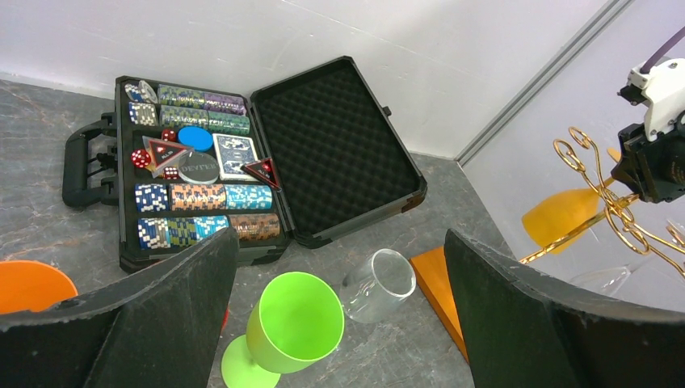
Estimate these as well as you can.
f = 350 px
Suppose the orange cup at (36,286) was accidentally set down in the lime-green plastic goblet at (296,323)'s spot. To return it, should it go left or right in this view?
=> Left
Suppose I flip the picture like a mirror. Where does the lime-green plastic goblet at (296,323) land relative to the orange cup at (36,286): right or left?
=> Left
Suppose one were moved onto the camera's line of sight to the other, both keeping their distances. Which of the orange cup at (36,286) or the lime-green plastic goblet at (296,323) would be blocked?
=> The lime-green plastic goblet
